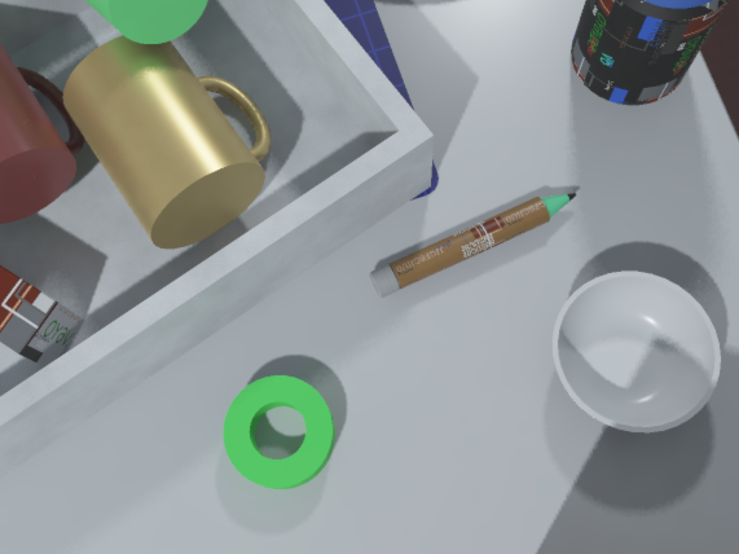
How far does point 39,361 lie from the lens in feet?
1.694

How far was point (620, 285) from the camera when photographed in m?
0.516

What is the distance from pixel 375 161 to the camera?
48.4cm

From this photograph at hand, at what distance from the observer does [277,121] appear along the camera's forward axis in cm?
57.3

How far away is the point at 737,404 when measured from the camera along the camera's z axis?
1.692 ft

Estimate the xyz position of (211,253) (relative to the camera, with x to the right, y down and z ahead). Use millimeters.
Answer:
(-98, -15, 550)

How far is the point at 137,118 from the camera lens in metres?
0.488

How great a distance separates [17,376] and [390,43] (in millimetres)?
318

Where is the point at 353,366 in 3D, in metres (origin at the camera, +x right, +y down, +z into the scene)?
(-0.009, 0.053, 0.531)

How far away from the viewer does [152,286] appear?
21.48 inches

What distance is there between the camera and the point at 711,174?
0.555m

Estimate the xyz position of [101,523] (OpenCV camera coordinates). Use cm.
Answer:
(-15.3, 14.1, 51.2)

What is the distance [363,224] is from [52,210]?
201mm

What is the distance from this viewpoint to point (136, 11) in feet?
1.580
